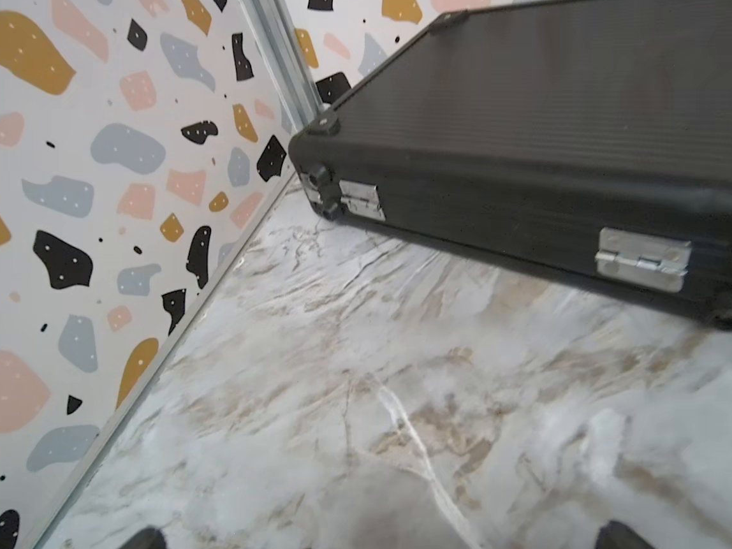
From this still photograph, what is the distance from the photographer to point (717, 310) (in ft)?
0.511

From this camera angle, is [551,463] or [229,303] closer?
[551,463]

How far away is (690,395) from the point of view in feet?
0.524

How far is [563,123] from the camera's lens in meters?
0.208

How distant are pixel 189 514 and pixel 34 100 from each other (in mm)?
278

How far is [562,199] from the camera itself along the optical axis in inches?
7.19

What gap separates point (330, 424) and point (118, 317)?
9.22 inches

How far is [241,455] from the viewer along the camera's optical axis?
0.214m

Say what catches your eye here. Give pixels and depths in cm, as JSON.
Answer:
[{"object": "flat black case", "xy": [638, 104], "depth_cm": 19.8}]

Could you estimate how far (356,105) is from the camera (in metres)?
0.315

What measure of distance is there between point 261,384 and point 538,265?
161 millimetres

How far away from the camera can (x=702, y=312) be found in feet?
0.545

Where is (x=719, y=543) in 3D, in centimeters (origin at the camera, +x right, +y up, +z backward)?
(11.2, -7.9, -12.6)

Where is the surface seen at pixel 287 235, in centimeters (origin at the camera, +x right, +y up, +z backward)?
(-6.2, 2.7, -34.7)

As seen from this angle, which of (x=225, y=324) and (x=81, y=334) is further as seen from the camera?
(x=81, y=334)

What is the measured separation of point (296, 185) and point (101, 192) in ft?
0.503

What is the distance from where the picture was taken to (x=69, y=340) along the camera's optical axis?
0.320m

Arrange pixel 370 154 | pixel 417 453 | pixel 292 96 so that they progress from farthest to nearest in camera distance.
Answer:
pixel 292 96 → pixel 370 154 → pixel 417 453
